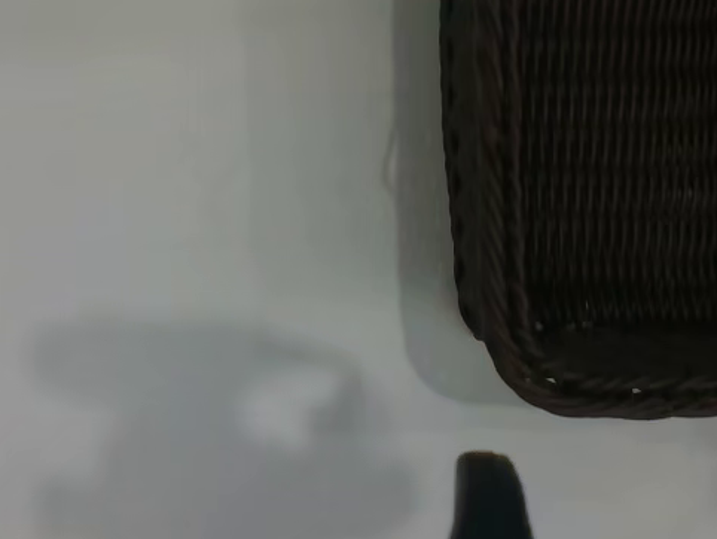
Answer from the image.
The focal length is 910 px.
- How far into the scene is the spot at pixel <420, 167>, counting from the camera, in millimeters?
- About 430 mm.
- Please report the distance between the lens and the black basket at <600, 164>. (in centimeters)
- About 43.2 cm.
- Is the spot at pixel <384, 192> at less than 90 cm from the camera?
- Yep.
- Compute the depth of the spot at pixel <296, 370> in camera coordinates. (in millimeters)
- About 409 mm.
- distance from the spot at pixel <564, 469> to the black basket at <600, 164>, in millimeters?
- About 145 mm.
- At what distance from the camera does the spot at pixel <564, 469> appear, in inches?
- About 16.7 in.
